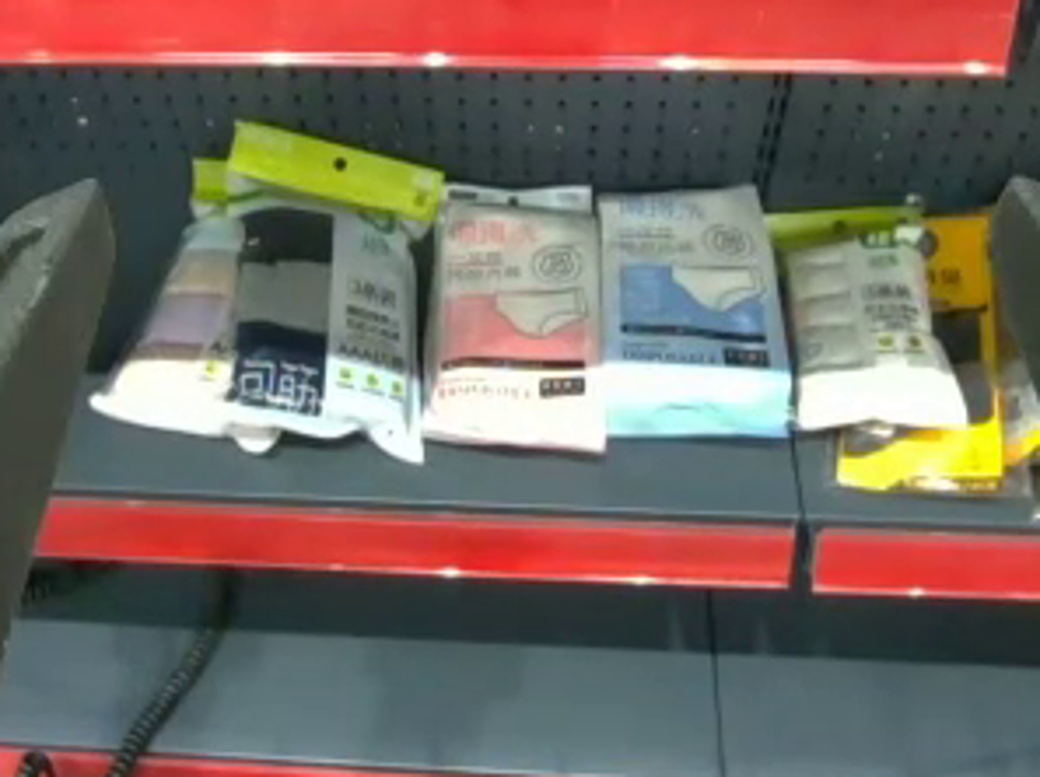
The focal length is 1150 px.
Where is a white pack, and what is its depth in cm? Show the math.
Position in the image: (516, 239)
Opposite edges: (432, 320), (597, 320)
Apparent span = 597 − 432 = 165 px
Physical span ≈ 11.1 cm
Distance from the camera = focal length × physical span / apparent span = 1150 × 11.1 / 165 = 77.4 cm
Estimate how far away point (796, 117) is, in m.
0.830
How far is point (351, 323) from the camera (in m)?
0.776
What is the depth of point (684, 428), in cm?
75.3
